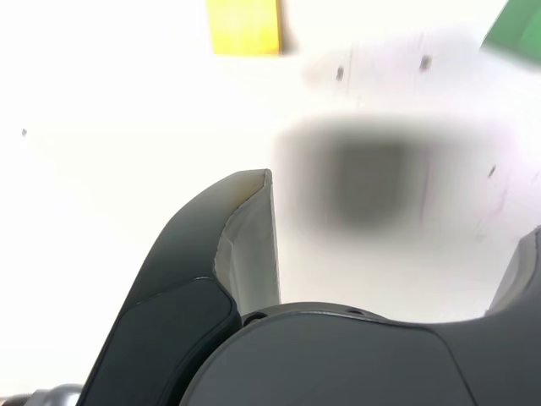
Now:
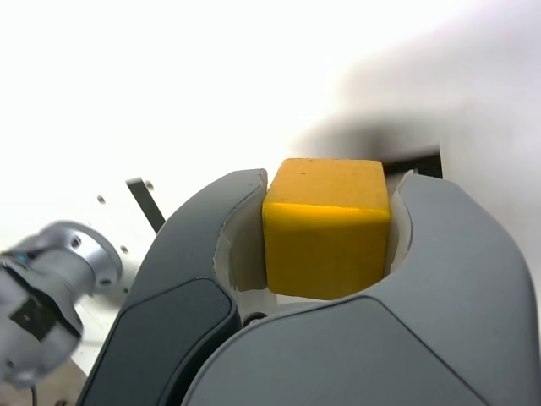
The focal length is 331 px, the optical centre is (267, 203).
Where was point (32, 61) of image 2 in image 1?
[93, 289]
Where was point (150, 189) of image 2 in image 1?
hidden
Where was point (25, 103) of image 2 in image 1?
[75, 310]
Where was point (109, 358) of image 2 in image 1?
on the gripper
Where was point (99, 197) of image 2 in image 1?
hidden
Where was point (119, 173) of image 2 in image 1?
hidden
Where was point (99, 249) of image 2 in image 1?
out of view
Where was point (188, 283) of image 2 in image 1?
on the gripper
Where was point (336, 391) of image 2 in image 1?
out of view
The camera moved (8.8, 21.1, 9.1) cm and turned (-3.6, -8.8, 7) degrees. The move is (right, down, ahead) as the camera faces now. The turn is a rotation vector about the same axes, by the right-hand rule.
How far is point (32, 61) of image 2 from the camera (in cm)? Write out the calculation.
In image 1: (93, 289)
Lens distortion: small
Without the rotation = (93, 289) rotated by (3.6, 8.8, -7) degrees = (165, 279)
Disparity in y = 279 - 61 = 218 px
Pixels from centre = 279 - 203 = 76 px
Depth = (focal length * move down - pixels from centre * move ahead) / disparity = (331 * 21.1 - 76 * 9.1) / 218 = (6984.1 - 691.6) / 218 = 6292.5 / 218 = 28.9 cm
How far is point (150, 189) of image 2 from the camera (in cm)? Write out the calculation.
In image 1: hidden, so can't triangulate
Estimated depth ~ 33.2 cm
